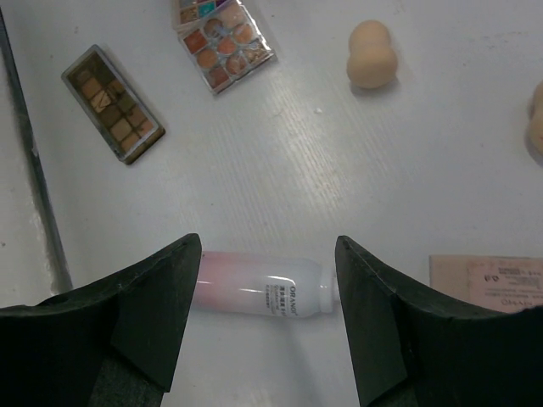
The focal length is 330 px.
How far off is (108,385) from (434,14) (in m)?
0.339

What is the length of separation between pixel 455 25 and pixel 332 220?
0.195m

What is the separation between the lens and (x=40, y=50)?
37.1cm

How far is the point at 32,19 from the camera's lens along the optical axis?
0.381m

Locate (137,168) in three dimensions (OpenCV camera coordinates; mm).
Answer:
(-137, -32, 320)

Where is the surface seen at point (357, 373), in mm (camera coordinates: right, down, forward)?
(26, 56, 107)

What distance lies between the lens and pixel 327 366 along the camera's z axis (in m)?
0.256

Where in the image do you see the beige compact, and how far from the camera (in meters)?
[488,280], 0.235 meters

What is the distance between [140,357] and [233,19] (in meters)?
0.303

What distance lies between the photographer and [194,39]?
31.3 centimetres

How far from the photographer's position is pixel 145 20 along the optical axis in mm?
347

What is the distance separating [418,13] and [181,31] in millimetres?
225

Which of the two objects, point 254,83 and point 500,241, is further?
point 254,83

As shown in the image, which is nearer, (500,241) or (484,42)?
(500,241)

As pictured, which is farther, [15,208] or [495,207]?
[15,208]

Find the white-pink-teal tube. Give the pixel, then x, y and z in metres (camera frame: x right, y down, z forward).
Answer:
[263,288], at (-0.011, 0.061, 0.232)

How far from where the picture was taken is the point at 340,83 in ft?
0.955

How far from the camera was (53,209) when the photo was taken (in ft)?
1.094

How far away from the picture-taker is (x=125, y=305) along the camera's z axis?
81 mm
